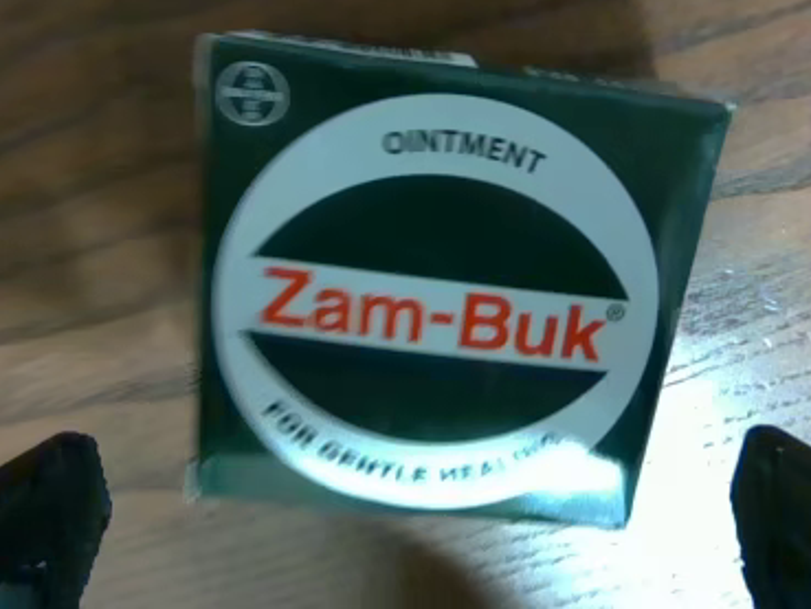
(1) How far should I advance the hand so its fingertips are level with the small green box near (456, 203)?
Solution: 0.7 cm
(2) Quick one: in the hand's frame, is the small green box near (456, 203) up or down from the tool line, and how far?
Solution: up by 3.6 cm
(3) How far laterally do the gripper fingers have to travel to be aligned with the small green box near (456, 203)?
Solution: right by 0.7 cm
